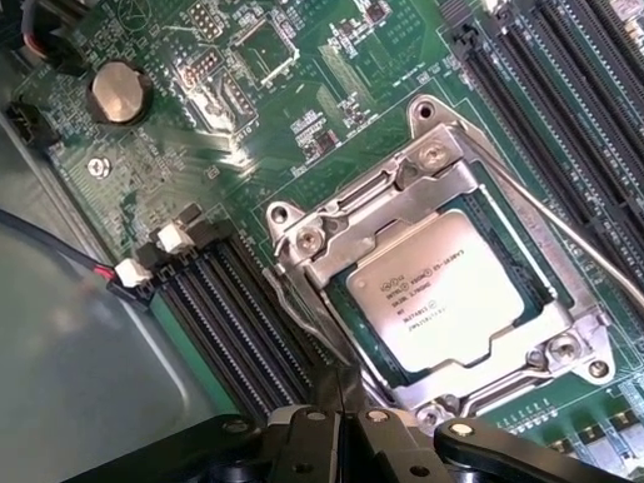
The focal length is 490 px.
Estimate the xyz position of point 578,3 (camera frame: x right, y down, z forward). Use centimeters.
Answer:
(6.9, -6.4, 13.7)

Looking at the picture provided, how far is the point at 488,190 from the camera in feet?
0.49

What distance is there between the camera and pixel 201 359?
7.01 inches

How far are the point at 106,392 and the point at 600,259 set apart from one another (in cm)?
15.2

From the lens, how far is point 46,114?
0.586ft

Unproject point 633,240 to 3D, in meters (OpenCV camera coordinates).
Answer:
(0.088, 0.000, 0.143)

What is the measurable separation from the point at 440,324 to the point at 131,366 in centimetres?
10.2

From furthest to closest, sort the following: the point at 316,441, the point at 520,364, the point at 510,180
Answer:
1. the point at 520,364
2. the point at 510,180
3. the point at 316,441

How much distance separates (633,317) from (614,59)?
0.07 m

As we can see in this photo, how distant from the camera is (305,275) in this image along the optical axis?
0.538 ft

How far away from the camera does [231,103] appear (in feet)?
0.54

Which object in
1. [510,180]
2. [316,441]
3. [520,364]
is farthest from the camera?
[520,364]

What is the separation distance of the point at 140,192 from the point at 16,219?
4.1 centimetres

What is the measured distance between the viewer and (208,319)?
0.17 metres

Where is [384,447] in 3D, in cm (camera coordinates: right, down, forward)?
(1.2, 4.1, 9.8)

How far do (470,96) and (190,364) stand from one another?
0.13 metres

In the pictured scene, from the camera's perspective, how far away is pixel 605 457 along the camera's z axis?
15.5 centimetres

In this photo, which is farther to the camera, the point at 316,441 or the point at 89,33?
the point at 89,33

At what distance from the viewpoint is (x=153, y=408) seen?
159 millimetres

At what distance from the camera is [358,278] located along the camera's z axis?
0.513 feet

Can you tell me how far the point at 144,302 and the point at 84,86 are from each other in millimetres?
81

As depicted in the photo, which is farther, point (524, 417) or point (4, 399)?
point (524, 417)

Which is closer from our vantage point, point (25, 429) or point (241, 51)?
point (25, 429)
